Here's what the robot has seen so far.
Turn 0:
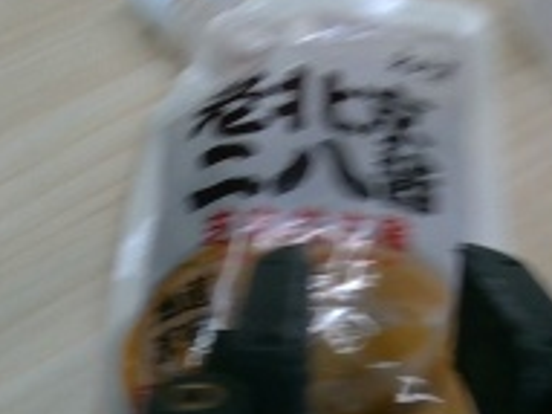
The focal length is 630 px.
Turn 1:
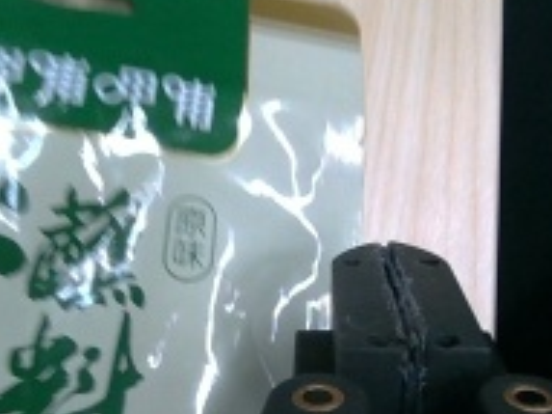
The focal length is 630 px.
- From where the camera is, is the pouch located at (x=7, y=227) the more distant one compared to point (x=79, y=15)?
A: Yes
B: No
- B
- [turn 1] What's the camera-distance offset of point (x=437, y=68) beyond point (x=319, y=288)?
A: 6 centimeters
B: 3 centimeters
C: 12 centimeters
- B
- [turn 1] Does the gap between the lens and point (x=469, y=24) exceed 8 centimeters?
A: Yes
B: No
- A
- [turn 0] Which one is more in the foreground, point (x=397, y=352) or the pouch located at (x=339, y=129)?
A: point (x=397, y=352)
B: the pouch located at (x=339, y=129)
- A
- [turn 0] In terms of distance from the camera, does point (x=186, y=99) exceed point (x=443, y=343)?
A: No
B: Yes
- B
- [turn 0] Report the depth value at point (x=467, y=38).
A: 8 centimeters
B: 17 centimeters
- B
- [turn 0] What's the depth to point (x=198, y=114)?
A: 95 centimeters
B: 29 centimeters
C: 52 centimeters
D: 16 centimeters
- D
